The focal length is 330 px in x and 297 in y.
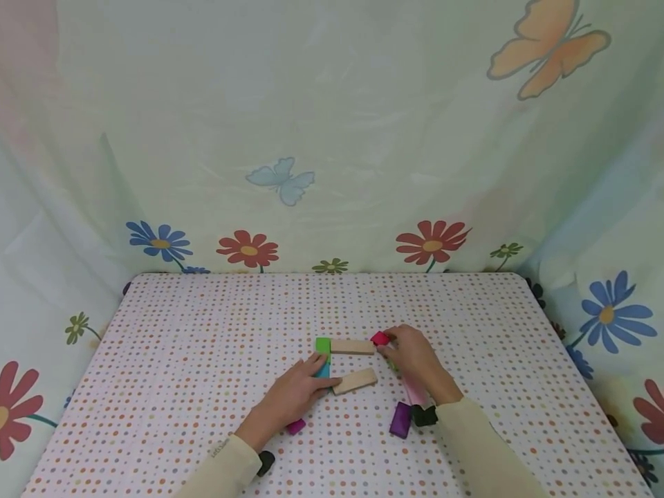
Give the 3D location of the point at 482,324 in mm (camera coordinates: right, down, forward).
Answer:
(331, 187, 772)

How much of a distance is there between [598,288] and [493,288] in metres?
0.19

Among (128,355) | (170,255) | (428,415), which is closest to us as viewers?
(428,415)

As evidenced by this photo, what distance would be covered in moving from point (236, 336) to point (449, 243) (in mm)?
536

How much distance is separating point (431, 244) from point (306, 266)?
0.30 meters

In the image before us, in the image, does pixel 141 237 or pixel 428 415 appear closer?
pixel 428 415

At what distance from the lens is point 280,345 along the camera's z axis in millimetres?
716

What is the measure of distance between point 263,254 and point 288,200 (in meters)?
0.21

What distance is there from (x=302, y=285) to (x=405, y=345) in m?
0.32

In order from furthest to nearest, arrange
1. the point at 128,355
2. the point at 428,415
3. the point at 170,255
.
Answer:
the point at 170,255 > the point at 128,355 > the point at 428,415

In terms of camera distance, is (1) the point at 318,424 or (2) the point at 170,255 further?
(2) the point at 170,255

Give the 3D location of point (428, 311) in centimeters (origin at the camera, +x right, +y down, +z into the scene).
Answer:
(22.1, 16.1, 79.0)

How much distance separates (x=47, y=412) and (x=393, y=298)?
74.9cm

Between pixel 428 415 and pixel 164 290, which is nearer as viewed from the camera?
pixel 428 415

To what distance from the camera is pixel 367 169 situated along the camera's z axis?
1.985 ft

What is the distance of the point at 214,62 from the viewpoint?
0.42 meters

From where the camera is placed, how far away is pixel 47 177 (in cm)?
52.9

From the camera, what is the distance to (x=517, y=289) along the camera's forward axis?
2.779 ft

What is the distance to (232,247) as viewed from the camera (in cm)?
76.7

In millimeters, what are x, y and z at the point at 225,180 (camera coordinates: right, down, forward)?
(-201, -142, 601)

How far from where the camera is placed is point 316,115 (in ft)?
1.68

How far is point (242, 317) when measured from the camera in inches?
30.25

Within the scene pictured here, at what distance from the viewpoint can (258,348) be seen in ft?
2.33
